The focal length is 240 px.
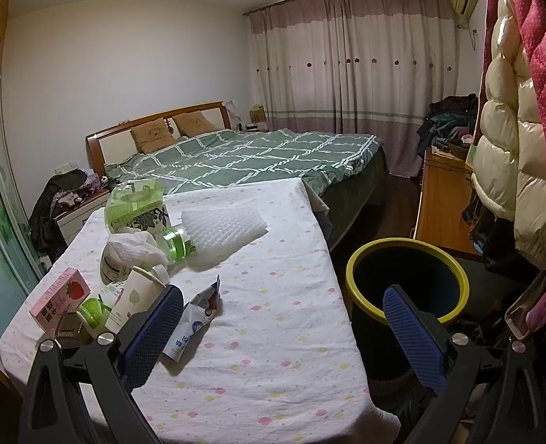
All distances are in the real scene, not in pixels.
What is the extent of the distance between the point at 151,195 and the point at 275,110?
10.784 feet

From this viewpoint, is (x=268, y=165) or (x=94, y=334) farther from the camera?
(x=268, y=165)

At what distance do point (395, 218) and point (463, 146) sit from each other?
0.880 metres

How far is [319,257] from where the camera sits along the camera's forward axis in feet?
1.213

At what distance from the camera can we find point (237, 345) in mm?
244

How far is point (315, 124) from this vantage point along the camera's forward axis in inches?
120.79

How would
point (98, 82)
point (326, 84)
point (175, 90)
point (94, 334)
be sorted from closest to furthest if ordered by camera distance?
1. point (94, 334)
2. point (98, 82)
3. point (175, 90)
4. point (326, 84)

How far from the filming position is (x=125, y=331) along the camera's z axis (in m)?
0.075

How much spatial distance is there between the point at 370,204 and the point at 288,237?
202.1 centimetres

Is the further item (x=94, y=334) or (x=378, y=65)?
(x=378, y=65)

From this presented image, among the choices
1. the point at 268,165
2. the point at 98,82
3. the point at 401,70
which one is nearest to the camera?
the point at 268,165

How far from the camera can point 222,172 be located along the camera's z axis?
1473 mm

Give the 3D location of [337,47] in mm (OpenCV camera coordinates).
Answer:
(787, -2202, 2413)

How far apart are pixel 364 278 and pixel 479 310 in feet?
1.757

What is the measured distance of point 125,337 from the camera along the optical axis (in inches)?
2.82

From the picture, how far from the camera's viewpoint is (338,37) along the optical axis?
233.9 cm

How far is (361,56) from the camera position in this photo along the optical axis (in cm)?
231.8

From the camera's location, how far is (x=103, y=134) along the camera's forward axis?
1875 mm

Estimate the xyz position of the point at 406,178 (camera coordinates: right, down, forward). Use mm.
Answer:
(1637, -534, 2631)

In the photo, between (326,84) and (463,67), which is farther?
(326,84)

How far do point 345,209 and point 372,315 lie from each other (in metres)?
1.124

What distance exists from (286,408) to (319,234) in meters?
0.300

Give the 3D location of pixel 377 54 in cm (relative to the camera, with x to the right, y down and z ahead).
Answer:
(122.1, -199.5, 220.1)
